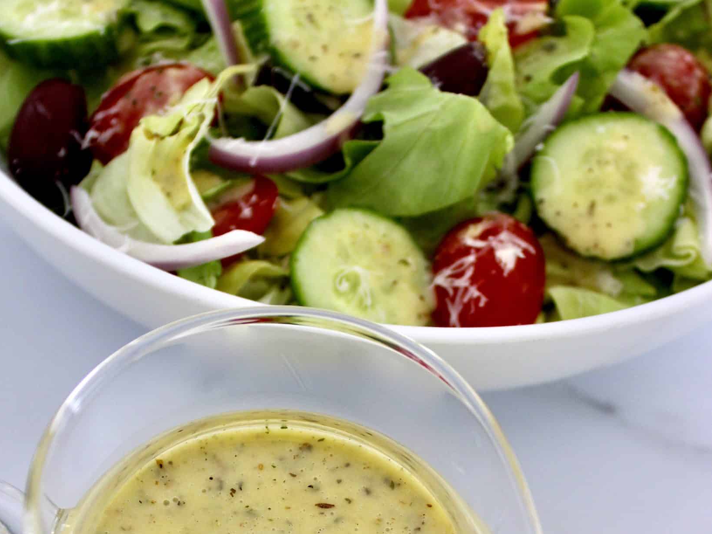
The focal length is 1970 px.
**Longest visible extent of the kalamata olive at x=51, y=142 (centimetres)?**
Approximately 2.9 cm.

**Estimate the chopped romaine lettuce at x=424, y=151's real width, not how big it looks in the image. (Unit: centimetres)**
4.0 cm

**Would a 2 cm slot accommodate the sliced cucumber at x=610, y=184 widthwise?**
No

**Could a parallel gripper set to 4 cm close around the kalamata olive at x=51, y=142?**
Yes

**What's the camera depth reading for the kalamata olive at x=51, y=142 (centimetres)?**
Close to 44.3 cm.

